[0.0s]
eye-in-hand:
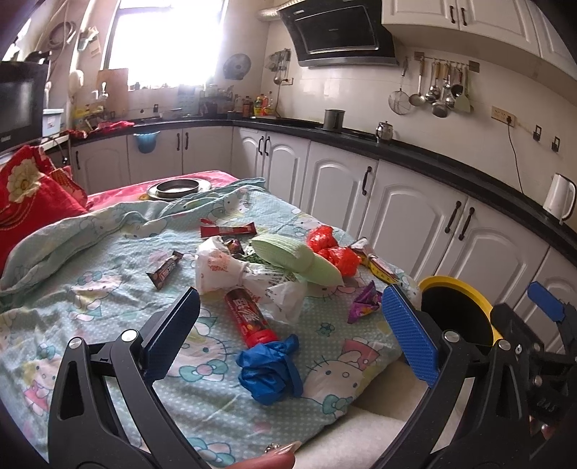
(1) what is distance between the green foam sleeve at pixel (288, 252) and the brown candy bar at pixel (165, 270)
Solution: 19.0 cm.
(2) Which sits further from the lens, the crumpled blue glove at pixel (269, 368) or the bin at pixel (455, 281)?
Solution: The bin.
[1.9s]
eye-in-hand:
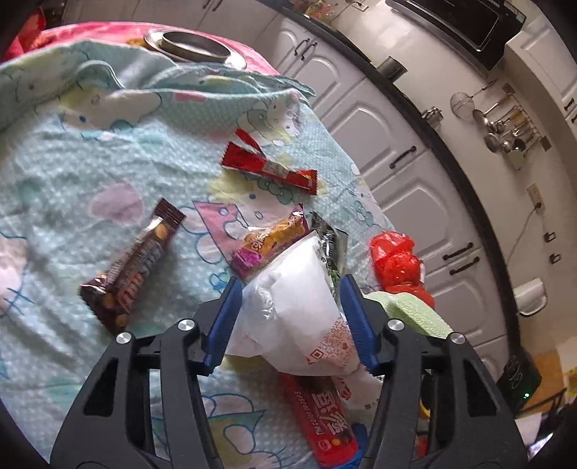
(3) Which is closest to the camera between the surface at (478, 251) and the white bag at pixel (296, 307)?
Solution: The white bag at pixel (296, 307).
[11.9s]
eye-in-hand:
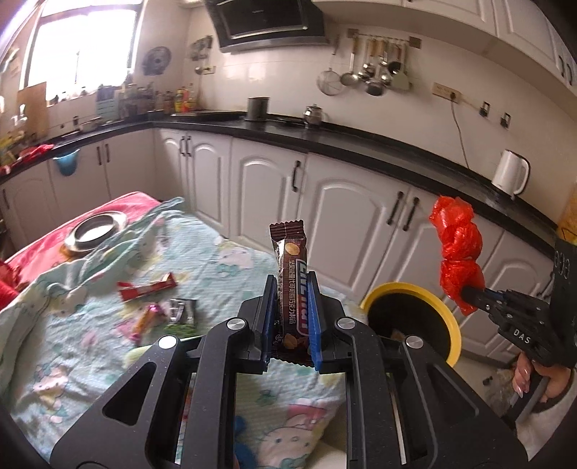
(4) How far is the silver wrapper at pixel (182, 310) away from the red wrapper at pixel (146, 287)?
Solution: 8.8 cm.
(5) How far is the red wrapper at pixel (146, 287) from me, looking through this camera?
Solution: 31.7 cm.
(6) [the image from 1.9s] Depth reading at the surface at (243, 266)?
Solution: 14.5 cm.
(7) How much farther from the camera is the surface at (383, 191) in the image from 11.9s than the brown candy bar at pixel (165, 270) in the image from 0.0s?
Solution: 41.3 cm.
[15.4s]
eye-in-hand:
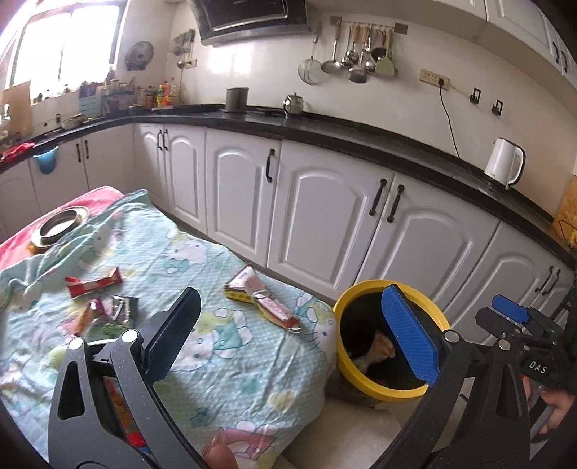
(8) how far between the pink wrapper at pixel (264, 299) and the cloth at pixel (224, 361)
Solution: 9.9 cm.
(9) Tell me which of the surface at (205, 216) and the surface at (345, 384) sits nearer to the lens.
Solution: The surface at (345, 384).
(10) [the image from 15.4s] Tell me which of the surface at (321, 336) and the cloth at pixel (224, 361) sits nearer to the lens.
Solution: The cloth at pixel (224, 361).
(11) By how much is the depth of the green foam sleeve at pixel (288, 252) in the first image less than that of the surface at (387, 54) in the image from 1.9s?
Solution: 78.1 cm.
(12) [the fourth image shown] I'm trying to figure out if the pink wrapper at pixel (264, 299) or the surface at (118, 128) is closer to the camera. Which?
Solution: The pink wrapper at pixel (264, 299).
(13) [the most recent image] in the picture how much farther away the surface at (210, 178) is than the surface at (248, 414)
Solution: 81.3 cm.
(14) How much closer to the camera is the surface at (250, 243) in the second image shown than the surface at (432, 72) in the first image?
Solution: 71.7 cm.
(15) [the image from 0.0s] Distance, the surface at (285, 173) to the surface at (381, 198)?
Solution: 61.7 cm.
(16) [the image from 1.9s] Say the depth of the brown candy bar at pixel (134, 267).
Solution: 9.2 cm.
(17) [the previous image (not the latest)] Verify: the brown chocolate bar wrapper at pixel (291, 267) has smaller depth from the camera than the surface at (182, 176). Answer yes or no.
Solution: Yes.
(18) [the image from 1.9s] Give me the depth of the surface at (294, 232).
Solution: 16.7 cm.
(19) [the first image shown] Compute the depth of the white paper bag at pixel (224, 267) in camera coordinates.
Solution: 25.9 cm.
